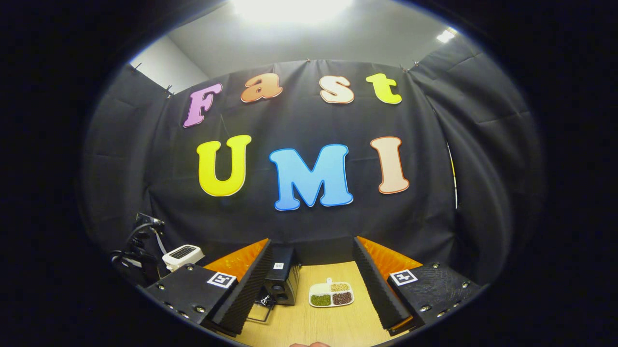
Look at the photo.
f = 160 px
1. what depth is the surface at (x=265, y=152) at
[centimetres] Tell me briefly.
Close to 61.8cm.
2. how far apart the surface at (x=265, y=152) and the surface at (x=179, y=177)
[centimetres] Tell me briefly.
It's about 49.5cm.
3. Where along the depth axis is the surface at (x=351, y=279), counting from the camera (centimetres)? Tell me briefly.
49.4cm, roughly.
